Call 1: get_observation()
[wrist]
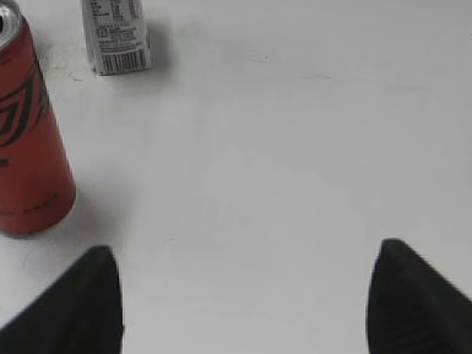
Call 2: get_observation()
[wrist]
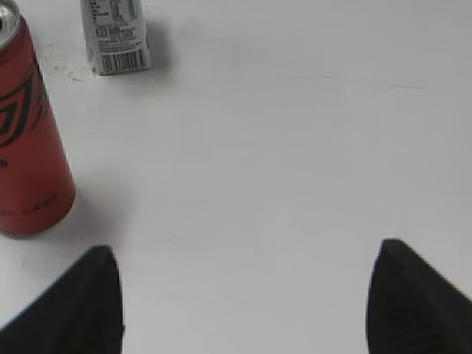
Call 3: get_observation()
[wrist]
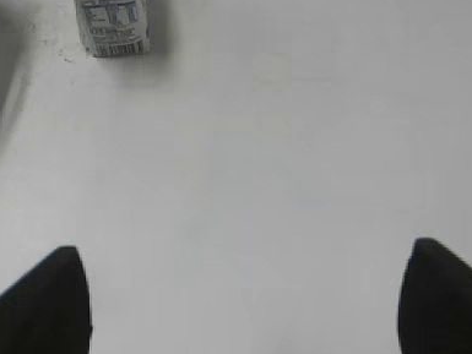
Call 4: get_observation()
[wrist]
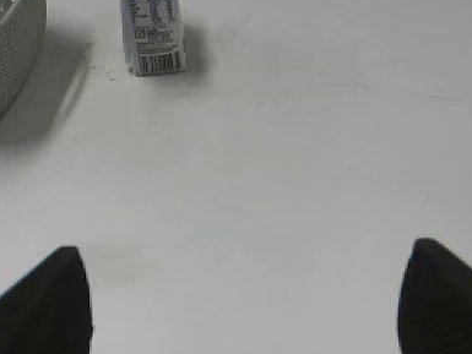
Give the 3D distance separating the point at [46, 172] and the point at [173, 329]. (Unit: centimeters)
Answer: About 14.5 centimetres.
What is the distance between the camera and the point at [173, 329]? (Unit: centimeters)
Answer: Somewhere near 34.0 centimetres.
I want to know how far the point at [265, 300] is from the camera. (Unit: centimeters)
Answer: Approximately 35.2 centimetres.
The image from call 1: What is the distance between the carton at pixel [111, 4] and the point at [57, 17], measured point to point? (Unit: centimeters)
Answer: Approximately 11.0 centimetres.
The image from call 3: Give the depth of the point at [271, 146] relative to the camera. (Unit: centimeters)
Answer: About 42.2 centimetres from the camera.
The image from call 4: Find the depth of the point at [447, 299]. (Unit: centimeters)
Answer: Somewhere near 9.7 centimetres.
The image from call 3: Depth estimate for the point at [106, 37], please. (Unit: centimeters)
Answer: The point at [106, 37] sits about 39.3 centimetres away.
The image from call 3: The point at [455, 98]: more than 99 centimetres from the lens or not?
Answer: No.
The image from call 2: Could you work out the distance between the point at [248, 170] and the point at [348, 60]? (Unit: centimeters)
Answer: Best guess: 14.0 centimetres.
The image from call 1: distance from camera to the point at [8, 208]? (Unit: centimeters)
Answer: Approximately 34.7 centimetres.
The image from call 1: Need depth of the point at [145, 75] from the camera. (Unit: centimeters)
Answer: 46.2 centimetres from the camera.
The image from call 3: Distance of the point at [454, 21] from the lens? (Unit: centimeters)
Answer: I'd estimate 45.8 centimetres.
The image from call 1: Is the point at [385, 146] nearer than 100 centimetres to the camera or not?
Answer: Yes.
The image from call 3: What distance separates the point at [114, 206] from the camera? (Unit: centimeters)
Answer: About 40.3 centimetres.
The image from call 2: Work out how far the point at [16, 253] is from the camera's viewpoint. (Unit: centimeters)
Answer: Looks like 36.5 centimetres.
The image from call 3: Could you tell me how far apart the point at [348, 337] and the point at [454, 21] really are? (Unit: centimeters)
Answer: roughly 25.2 centimetres
